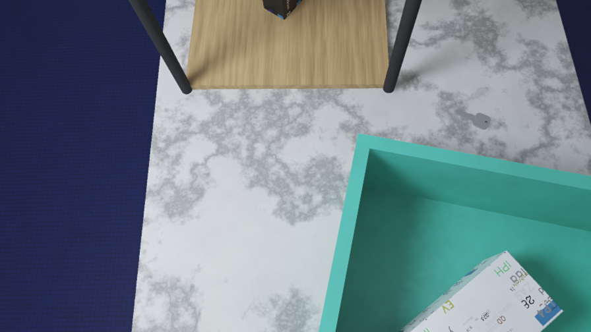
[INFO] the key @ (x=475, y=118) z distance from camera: 21.9 inches.
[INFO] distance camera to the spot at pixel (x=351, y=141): 22.0 inches.
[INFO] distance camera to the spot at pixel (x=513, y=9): 24.2 inches.
